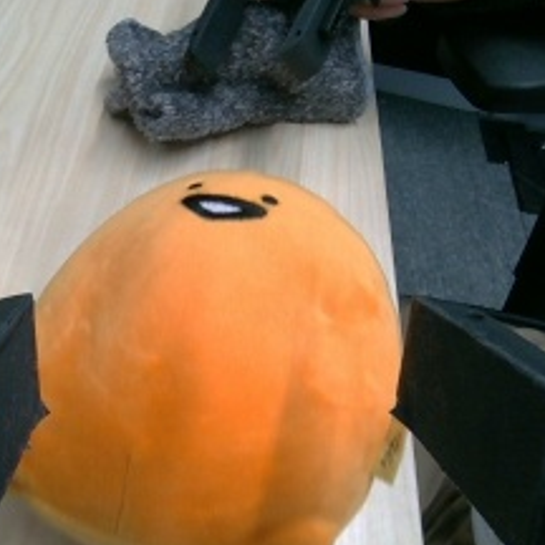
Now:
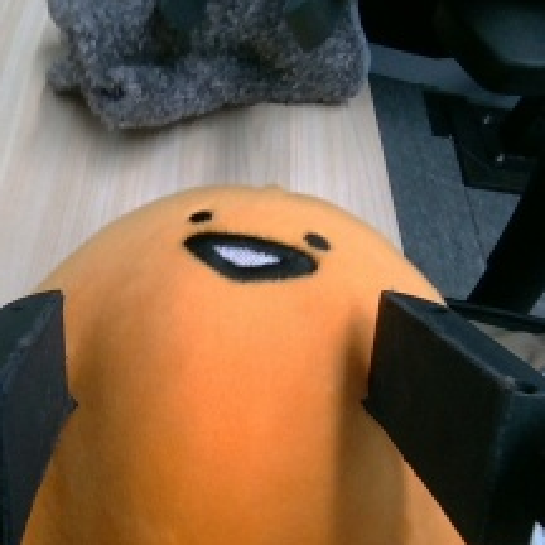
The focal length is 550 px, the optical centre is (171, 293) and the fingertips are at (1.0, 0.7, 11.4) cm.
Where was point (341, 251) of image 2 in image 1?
[288, 207]
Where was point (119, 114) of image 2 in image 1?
[158, 129]
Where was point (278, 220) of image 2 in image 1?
[245, 186]
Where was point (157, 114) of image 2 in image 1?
[188, 130]
